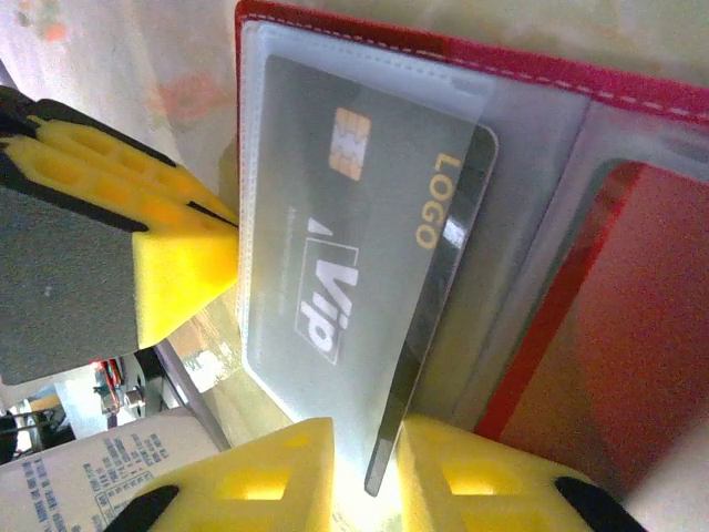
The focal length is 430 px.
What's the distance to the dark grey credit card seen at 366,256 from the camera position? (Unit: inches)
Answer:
3.3 inches.
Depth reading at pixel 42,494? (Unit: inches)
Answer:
6.7 inches.
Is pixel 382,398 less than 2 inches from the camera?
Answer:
No.
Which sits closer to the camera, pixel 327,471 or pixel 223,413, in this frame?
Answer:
Pixel 327,471.
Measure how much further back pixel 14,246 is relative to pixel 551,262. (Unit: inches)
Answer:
0.9 inches.
